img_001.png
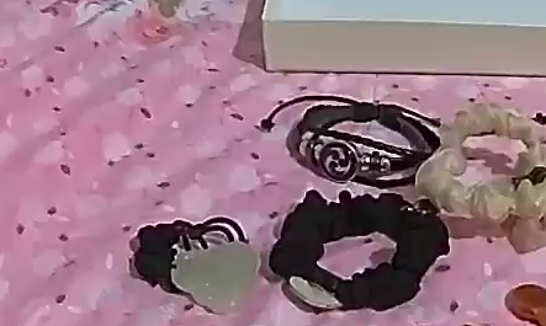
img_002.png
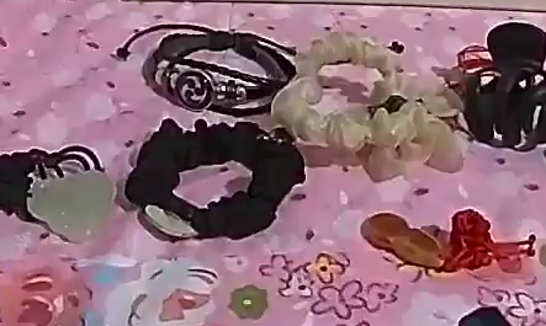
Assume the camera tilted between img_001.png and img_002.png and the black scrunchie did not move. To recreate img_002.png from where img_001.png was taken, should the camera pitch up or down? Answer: down
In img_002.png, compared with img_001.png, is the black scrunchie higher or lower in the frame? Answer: higher
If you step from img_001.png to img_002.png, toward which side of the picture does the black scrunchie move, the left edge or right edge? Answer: left edge
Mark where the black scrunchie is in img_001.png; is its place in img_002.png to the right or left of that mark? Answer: left
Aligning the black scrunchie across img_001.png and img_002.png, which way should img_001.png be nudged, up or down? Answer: up
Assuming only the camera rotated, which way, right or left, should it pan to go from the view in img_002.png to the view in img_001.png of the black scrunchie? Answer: left
